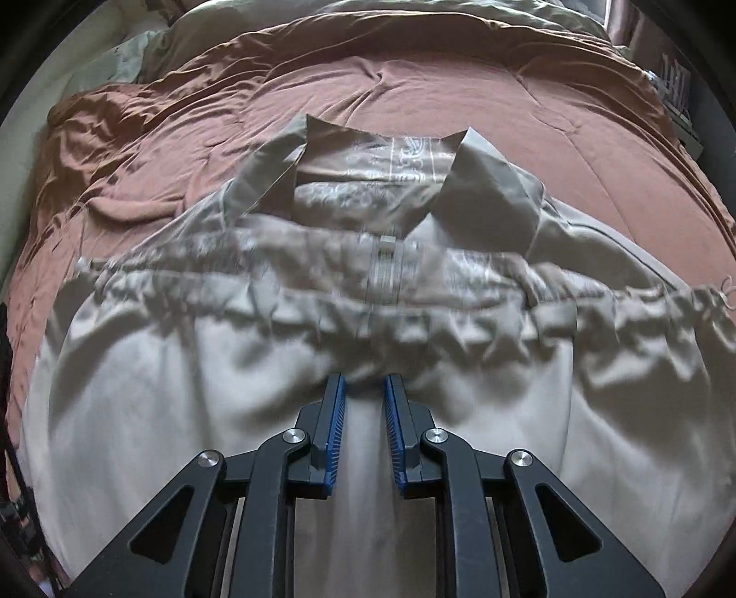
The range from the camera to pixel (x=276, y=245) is fifteen centimetres.
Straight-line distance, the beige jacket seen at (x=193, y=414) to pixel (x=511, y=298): seventeen centimetres.
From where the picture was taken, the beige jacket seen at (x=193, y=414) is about twelve centimetres away.
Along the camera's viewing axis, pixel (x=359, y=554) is nine centimetres out.
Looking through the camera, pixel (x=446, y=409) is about twelve centimetres away.
